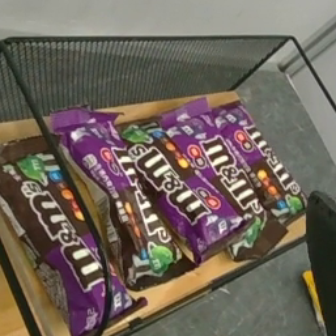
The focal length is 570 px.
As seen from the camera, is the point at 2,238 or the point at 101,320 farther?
the point at 2,238

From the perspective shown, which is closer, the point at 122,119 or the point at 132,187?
the point at 132,187

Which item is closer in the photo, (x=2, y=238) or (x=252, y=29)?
(x=2, y=238)

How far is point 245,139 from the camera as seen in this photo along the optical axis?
1.595 feet

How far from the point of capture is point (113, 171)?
14.32 inches

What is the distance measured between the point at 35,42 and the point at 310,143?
68.8 cm

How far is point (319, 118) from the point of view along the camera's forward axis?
974 mm

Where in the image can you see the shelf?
(16, 102)

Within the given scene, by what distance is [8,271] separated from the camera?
1.095 ft

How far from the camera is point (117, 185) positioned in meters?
0.361

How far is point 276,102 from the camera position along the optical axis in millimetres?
921

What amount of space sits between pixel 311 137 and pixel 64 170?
0.702 metres

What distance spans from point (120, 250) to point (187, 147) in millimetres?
123

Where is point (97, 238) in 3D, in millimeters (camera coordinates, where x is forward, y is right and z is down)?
(296, -37, 36)

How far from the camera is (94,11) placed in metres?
0.696

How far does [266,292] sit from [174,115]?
1.047 feet

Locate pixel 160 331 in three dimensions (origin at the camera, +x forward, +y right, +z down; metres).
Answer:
(0.570, -0.009, 0.162)

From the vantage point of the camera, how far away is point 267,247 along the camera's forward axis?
444 mm
